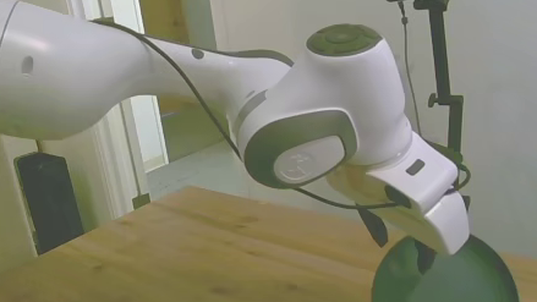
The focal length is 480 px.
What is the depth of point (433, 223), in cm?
48.4
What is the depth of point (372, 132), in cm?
46.8
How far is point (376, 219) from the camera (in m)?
0.650
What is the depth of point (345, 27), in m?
0.464
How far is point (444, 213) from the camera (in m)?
0.486
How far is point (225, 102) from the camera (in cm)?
53.9
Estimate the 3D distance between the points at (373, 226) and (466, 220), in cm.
16.6
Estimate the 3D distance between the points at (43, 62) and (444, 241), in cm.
41.2
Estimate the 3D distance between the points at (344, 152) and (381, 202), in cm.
14.0
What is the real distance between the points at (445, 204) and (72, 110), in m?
0.365
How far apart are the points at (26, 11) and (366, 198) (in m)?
0.420
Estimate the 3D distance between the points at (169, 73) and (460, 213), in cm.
33.4
